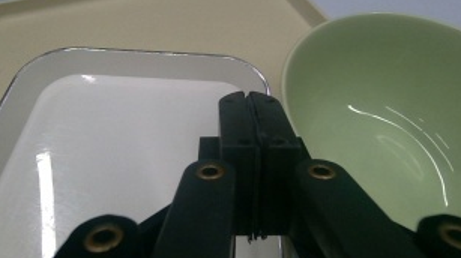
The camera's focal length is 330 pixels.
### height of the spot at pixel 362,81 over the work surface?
2.8 centimeters

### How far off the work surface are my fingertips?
7.9 centimeters

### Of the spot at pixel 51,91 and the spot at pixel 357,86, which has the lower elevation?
the spot at pixel 51,91

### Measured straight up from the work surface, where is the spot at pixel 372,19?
6.7 centimeters

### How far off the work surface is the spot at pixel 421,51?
5.3 centimeters

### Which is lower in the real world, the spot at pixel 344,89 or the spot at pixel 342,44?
the spot at pixel 344,89

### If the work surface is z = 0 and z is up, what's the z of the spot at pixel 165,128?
0.0 centimeters

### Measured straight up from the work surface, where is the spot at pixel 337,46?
5.5 centimeters

